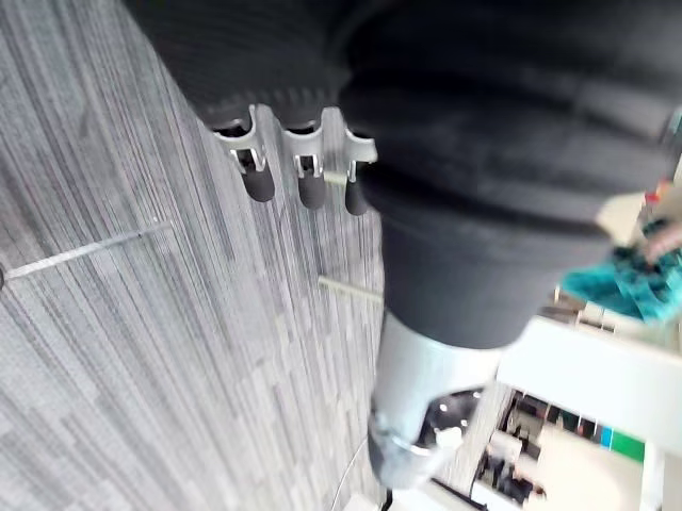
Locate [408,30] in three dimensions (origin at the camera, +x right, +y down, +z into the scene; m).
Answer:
(0.014, -0.058, 0.080)

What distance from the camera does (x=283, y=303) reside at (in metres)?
0.961

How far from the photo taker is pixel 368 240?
1196mm

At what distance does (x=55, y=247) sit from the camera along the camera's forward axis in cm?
53.6

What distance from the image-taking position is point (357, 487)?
167.8 cm

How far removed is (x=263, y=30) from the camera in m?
0.094

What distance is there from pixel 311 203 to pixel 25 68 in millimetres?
570

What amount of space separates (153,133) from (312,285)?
587 mm

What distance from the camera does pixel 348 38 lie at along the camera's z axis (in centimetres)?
9.1

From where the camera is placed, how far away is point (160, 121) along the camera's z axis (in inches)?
23.77

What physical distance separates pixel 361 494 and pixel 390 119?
2.092 meters

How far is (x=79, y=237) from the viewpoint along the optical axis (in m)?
0.557

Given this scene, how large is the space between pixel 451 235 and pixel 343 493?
1888 millimetres

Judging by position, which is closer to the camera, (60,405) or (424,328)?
(424,328)

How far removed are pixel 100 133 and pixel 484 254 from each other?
69.4 cm

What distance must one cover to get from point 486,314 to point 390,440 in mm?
86

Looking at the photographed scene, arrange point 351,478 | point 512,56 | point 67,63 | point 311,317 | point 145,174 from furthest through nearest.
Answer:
1. point 351,478
2. point 311,317
3. point 145,174
4. point 67,63
5. point 512,56

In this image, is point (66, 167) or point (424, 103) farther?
point (66, 167)

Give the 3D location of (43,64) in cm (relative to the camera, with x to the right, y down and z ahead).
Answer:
(-45.7, -29.8, 46.7)

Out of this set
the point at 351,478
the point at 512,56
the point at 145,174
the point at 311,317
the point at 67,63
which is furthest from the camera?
the point at 351,478

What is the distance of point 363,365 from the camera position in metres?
1.406

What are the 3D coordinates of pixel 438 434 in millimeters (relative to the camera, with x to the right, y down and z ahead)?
(25, 48, 91)

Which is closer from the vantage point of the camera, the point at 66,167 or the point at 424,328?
the point at 424,328
